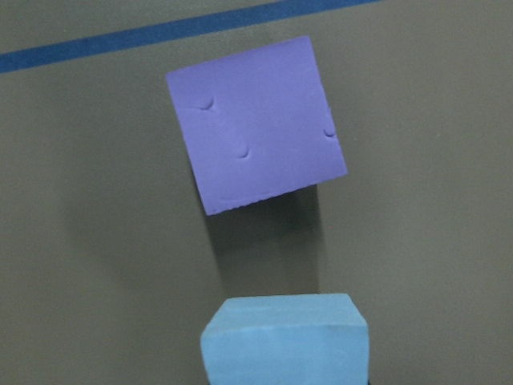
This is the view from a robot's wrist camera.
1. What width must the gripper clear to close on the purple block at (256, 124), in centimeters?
5.9 centimeters
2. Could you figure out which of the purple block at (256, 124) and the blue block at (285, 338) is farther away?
the purple block
